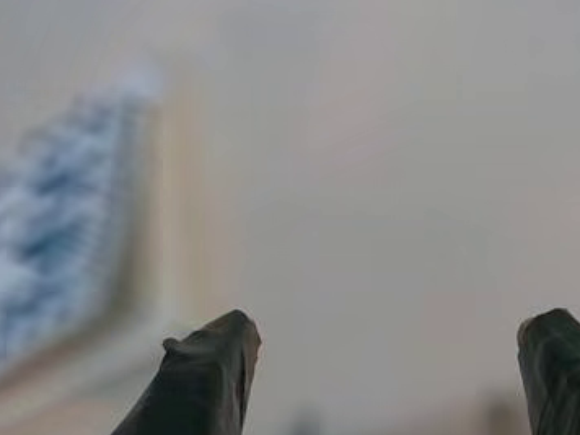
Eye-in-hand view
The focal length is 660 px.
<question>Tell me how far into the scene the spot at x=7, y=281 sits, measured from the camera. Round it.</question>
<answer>~23 centimeters.</answer>
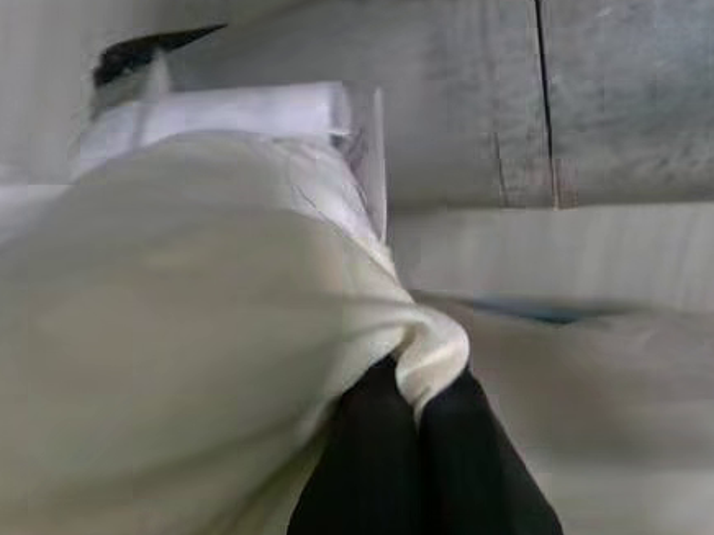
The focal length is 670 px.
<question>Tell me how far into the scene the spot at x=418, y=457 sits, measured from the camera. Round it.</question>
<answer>~7 centimeters.</answer>
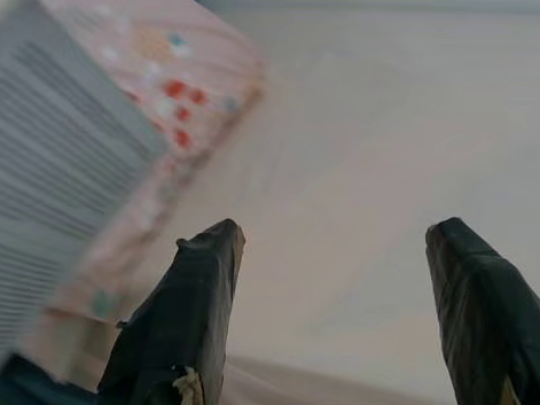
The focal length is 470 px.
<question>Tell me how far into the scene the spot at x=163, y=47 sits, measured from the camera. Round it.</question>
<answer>~65 centimeters.</answer>
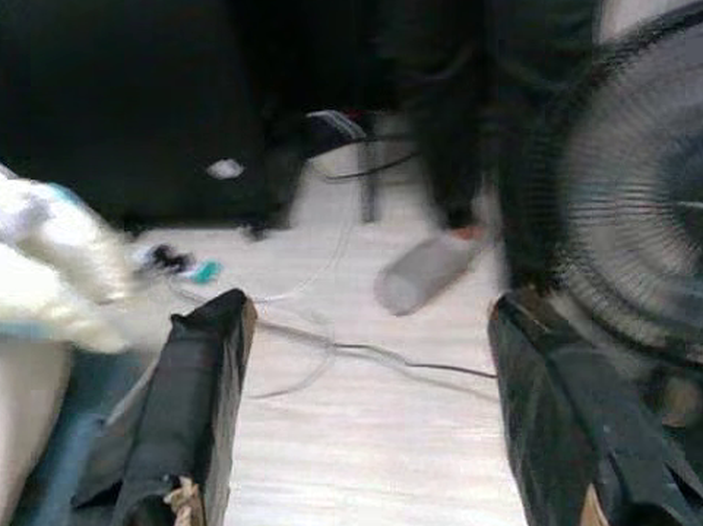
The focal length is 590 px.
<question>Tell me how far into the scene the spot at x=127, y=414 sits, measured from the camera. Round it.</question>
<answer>~7 centimeters.</answer>
